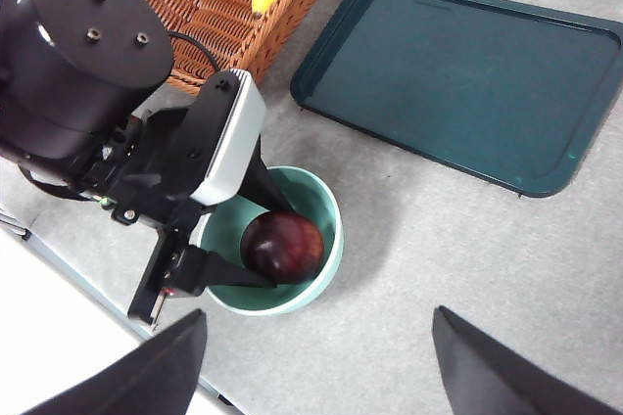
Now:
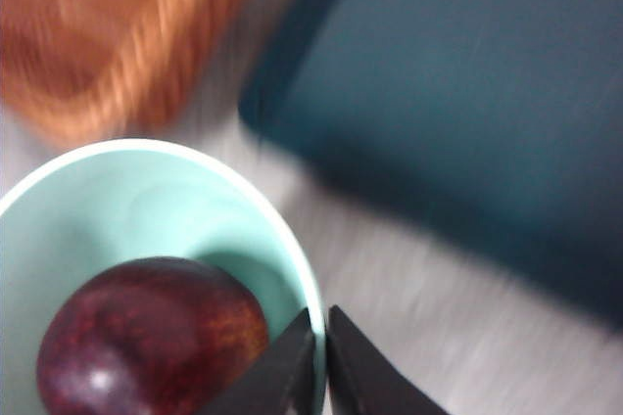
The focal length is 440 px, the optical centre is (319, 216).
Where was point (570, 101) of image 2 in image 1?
[481, 72]
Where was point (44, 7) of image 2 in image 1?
[173, 22]
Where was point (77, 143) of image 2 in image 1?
hidden
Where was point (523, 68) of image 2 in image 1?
[458, 55]
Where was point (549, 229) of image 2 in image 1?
[465, 136]
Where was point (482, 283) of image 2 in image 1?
[429, 166]
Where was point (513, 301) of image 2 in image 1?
[444, 174]
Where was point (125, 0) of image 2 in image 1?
[226, 19]
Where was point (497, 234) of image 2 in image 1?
[438, 140]
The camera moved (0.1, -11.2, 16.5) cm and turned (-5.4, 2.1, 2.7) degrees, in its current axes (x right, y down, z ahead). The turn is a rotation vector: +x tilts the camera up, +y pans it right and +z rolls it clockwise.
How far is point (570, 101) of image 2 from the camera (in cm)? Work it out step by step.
In image 1: (481, 72)
Lens distortion: small
With the camera's turn undone = (481, 72) rotated by (5.4, -2.1, -2.7) degrees = (460, 19)
Disparity in x = 460 - 570 = -110 px
Pixels from centre = 460 - 319 = 141 px
Depth = (focal length * move right - pixels from centre * move ahead) / disparity = (440 * 0.1 - 141 * 16.5) / (-110) = (44 - 2326.5) / (-110) = -2282.5 / (-110) = 20.8 cm
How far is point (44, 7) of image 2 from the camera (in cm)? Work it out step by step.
In image 1: (173, 22)
Lens distortion: small
With the camera's turn undone = (173, 22) rotated by (5.4, -2.1, -2.7) degrees = (137, -25)
Disparity in x = 137 - 44 = 93 px
Pixels from centre = 137 - 319 = -182 px
Depth = (focal length * move right - pixels from centre * move ahead) / disparity = (440 * 0.1 - (-182) * 16.5) / 93 = (44 - (-3003)) / 93 = 3047 / 93 = 32.8 cm
